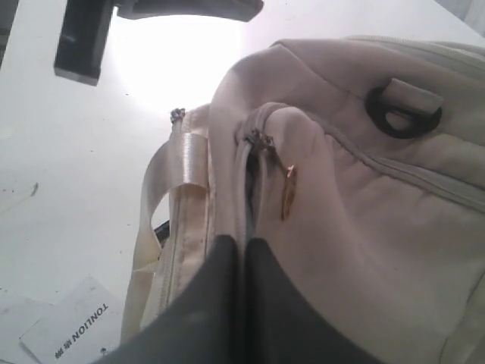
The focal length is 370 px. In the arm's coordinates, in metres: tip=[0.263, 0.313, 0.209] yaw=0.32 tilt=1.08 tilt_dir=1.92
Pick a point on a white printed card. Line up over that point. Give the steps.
White printed card: pixel (69, 328)
Going straight down, the gripper lands: below the image
Error right in the image ≈ -0.139 m
Error up in the image ≈ 0.043 m
Image right, in the arm's axes = (cos(yaw), sin(yaw)) = (cos(0.32), sin(0.32)) = (0.949, 0.315)
Image up, in the arm's axes = (-sin(yaw), cos(yaw)) = (-0.315, 0.949)
Move = error right · image right + error up · image up = -0.139 · (0.949, 0.315) + 0.043 · (-0.315, 0.949) = (-0.145, -0.003) m
Target = tip + move = (0.263, 0.313) + (-0.145, -0.003) = (0.118, 0.310) m
Distance to move = √((-0.145)² + (-0.003)²) = 0.145 m
Lined up already (within 0.02 m)? 0.145 ≥ 0.02, so no
